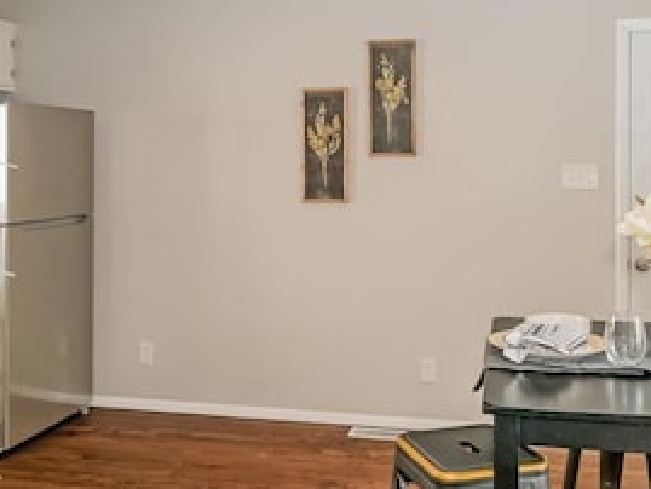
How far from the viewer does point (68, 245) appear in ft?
13.5

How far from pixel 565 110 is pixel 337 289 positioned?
1.48m

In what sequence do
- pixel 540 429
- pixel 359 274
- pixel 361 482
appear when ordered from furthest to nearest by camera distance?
1. pixel 359 274
2. pixel 361 482
3. pixel 540 429

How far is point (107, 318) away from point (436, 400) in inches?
73.0

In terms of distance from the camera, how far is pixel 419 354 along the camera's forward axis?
411 cm

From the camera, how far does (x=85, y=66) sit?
4.37 metres

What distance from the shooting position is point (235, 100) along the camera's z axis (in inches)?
165

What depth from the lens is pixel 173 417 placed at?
4358 mm

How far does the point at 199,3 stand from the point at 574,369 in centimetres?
301

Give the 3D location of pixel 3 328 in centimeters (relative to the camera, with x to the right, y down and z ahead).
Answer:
(-147, 37, 374)

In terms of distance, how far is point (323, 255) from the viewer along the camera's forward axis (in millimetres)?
4180

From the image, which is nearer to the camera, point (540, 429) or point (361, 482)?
point (540, 429)

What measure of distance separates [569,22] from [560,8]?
9cm

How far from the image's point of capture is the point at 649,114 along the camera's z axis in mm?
3716

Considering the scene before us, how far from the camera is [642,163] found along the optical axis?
3747 millimetres

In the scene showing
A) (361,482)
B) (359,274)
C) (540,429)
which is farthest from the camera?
(359,274)

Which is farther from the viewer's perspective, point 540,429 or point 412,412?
point 412,412

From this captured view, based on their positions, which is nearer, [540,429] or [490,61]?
[540,429]

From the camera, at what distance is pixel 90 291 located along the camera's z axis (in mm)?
4409

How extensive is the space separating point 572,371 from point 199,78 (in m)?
2.86

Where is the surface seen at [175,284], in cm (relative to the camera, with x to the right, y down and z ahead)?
(-81, 20, 438)

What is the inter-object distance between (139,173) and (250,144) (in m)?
0.66

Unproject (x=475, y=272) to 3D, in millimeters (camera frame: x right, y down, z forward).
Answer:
(763, 132, 3995)
